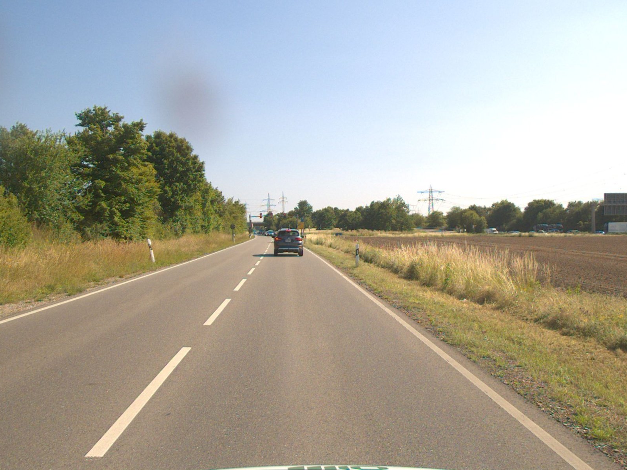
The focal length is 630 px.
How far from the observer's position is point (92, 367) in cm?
697

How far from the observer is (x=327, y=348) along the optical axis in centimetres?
832

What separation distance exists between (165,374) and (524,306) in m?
8.61

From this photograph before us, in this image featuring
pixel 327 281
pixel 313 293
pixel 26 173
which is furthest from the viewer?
pixel 26 173

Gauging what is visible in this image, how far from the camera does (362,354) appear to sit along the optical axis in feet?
26.0

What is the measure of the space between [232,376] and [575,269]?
3205cm

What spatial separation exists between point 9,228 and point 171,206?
102 ft

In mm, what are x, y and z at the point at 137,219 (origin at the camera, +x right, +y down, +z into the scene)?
(-9580, -785, 34345)

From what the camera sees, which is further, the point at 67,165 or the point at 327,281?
the point at 67,165

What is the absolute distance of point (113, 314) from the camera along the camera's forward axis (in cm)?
1121

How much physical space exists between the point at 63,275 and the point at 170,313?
6.42 m

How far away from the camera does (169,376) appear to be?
21.4 ft

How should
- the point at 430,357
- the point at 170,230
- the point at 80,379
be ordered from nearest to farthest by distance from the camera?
the point at 80,379, the point at 430,357, the point at 170,230

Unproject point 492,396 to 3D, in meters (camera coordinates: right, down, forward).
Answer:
(1.69, 1.45, 6.01)

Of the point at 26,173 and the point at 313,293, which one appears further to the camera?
the point at 26,173

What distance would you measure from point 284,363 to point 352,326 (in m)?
3.07

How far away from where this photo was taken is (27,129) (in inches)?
1230

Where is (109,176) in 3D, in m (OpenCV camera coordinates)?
(-10.33, -2.82, 31.93)

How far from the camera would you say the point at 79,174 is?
109 ft

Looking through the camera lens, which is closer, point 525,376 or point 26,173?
point 525,376

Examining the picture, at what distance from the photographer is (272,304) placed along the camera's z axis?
1308 cm

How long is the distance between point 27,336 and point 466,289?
429 inches

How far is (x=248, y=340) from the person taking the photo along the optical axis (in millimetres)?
8849
